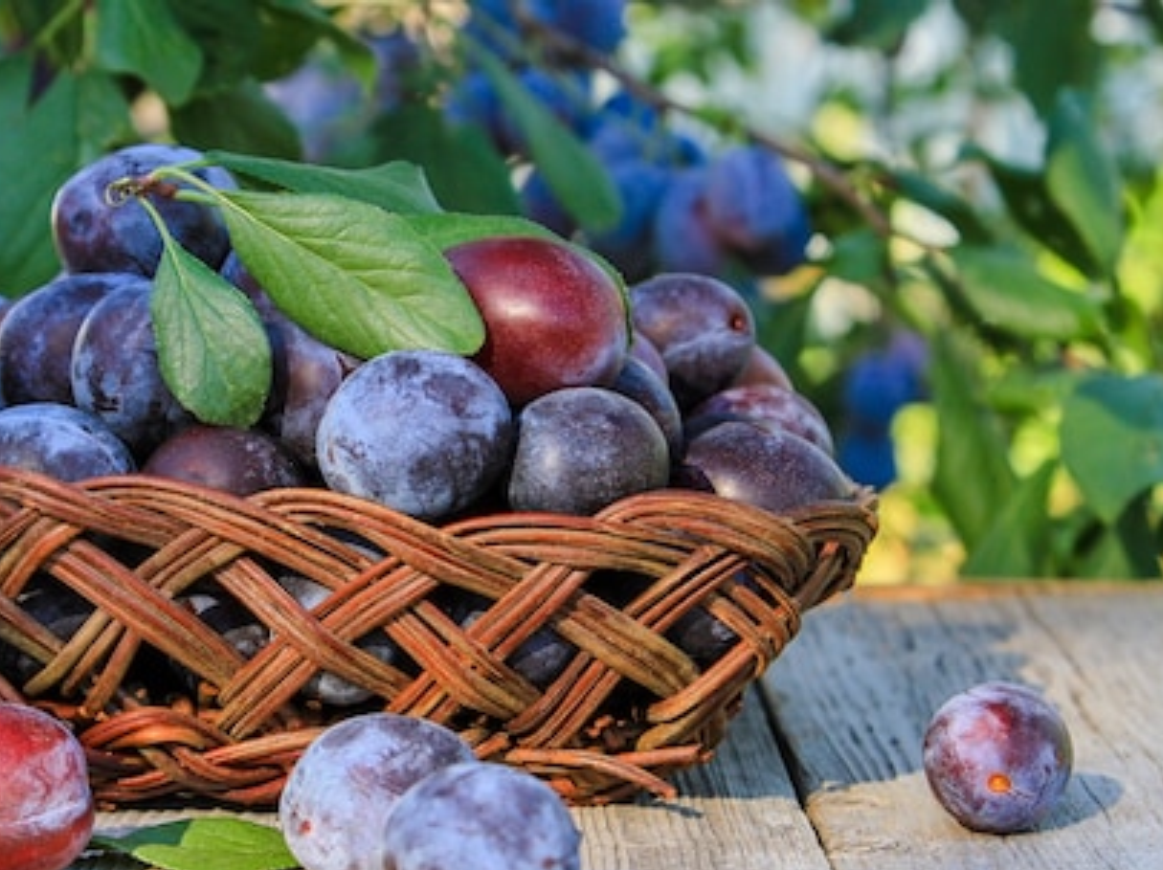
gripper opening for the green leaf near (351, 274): 3 cm
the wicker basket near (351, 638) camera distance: 64 cm
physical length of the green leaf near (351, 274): 6 cm
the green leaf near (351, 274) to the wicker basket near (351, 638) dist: 8 cm
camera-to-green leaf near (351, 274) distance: 66 cm
